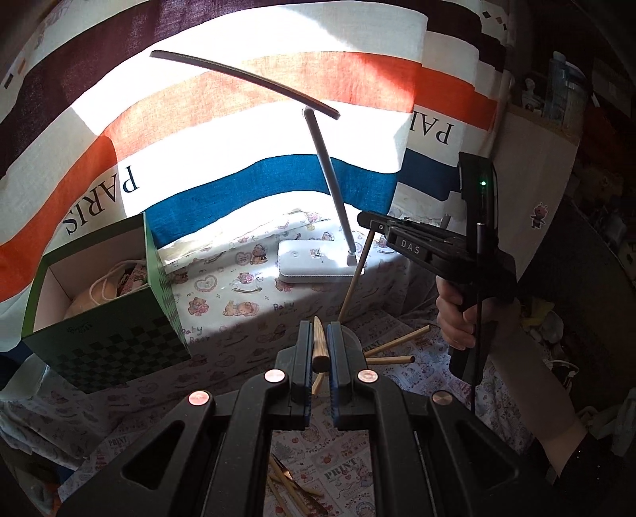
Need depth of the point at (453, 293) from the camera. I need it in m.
Depth: 0.203 metres.

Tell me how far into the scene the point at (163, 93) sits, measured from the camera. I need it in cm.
18.5 centimetres or so.

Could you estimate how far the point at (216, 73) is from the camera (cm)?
19.0 centimetres from the camera.

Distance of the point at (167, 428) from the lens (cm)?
Estimated at 4.6 centimetres.

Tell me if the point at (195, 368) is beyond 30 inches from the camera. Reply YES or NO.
NO

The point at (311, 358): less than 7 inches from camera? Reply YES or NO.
YES

